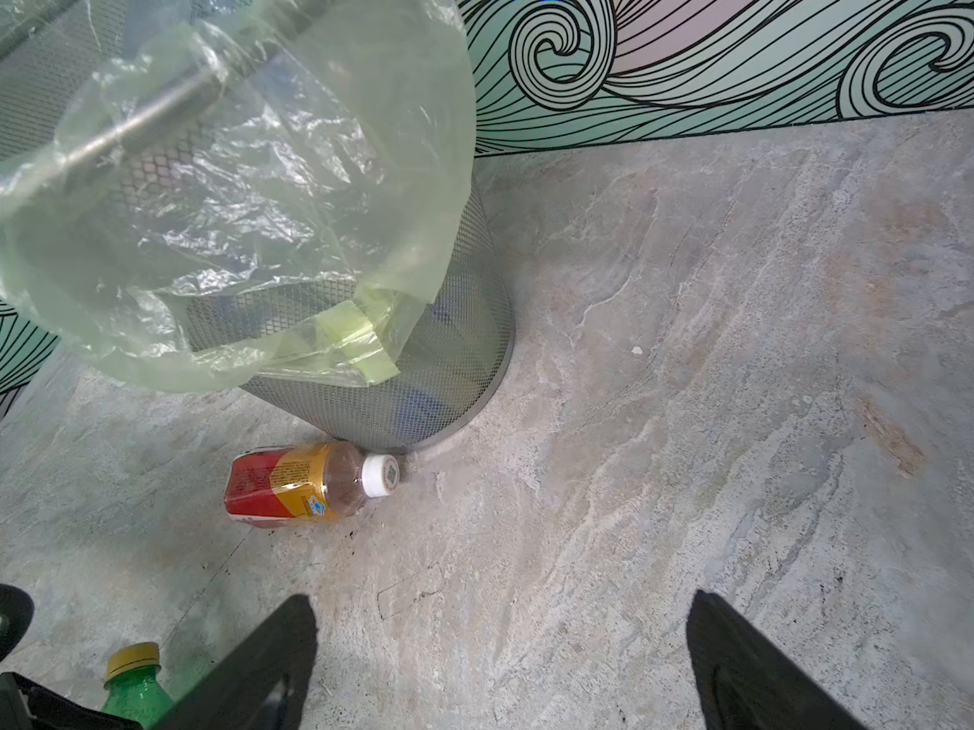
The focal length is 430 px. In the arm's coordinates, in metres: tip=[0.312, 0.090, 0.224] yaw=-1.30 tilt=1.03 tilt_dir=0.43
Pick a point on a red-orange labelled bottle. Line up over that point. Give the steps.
Red-orange labelled bottle: pixel (303, 482)
Going straight down, the gripper lands at: (577, 643)
Offset right in the image ≈ -0.193 m
Offset up in the image ≈ 0.096 m
Image right, in the arm's axes = (cos(yaw), sin(yaw)) = (cos(-1.30), sin(-1.30)) = (0.267, -0.964)
Image up, in the arm's axes = (-sin(yaw), cos(yaw)) = (0.964, 0.267)
Move = offset right * image right + offset up * image up = -0.193 * (0.267, -0.964) + 0.096 * (0.964, 0.267) = (0.041, 0.212) m
Target = tip + move = (0.312, 0.090) + (0.041, 0.212) = (0.353, 0.302) m
Distance to move = sqrt(0.041^2 + 0.212^2) = 0.216 m
Lined up already (within 0.02 m)? 0.216 >= 0.02, so no
